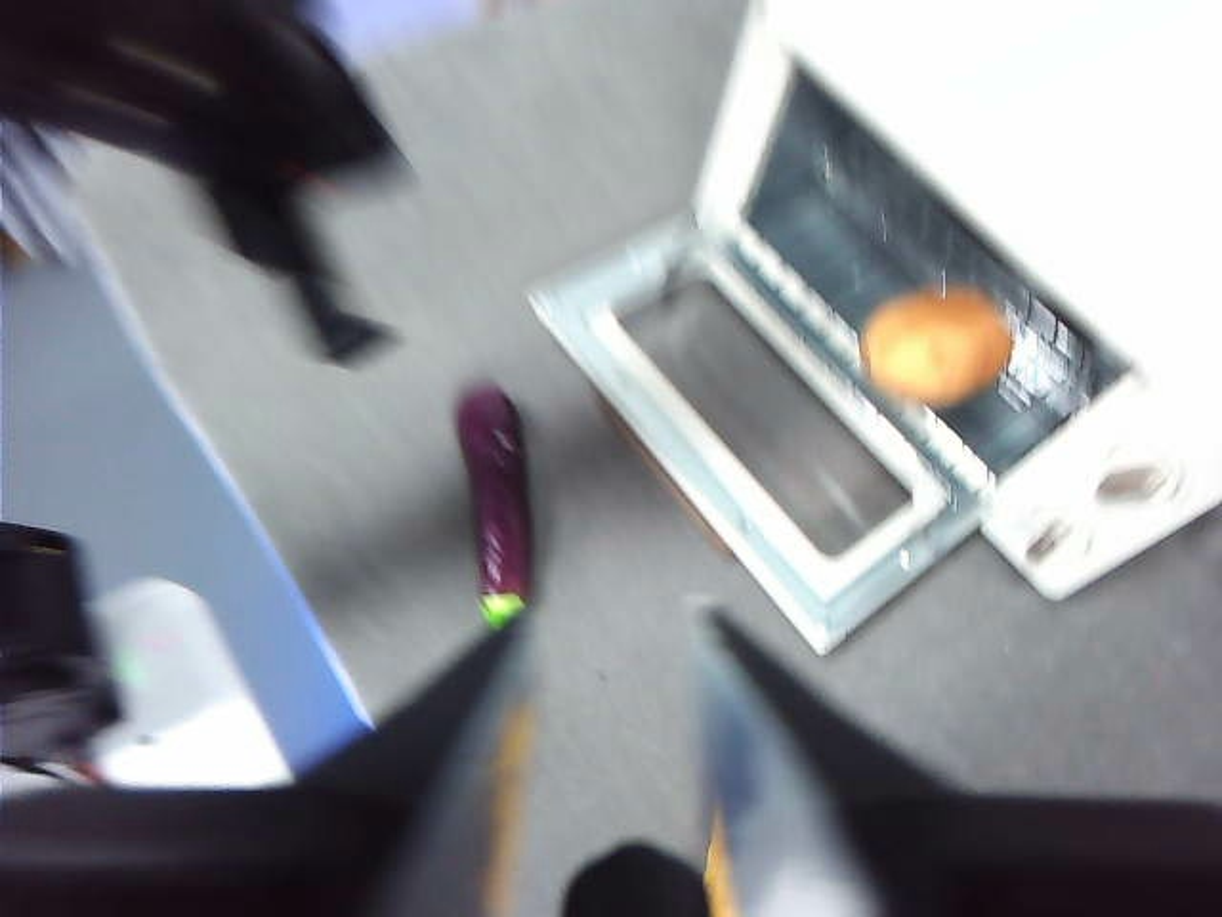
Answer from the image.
[request] Would a ruler show the potato as wider than 100 mm? True or false?
[reply] False
[request] How far back from the lens is the potato, in millimeters? Leave out the unit.
[reply] 493
